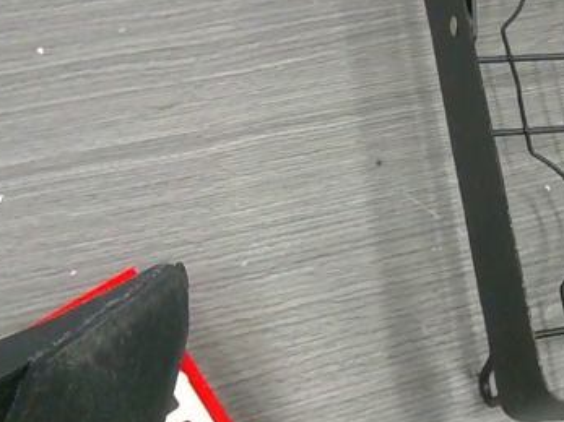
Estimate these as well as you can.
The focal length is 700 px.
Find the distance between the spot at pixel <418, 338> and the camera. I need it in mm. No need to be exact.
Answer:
The depth is 288 mm.
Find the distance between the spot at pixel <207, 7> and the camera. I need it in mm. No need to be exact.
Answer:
The depth is 348 mm.
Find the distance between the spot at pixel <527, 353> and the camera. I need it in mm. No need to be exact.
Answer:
The depth is 220 mm.
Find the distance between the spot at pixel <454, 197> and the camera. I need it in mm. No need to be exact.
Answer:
The depth is 310 mm.
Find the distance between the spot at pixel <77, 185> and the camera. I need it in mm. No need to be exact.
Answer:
The depth is 314 mm.
